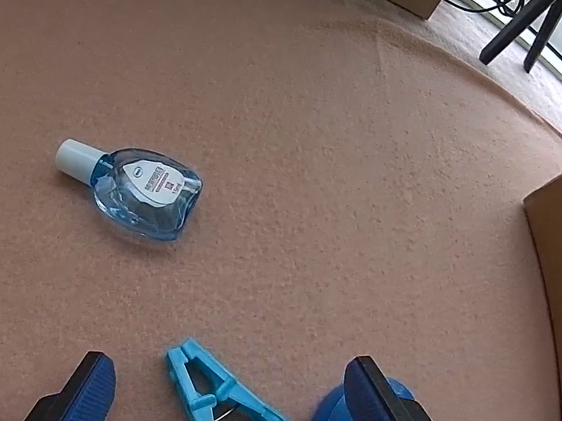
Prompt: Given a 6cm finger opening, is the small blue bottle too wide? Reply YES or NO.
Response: NO.

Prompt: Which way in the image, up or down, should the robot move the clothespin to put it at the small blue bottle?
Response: up

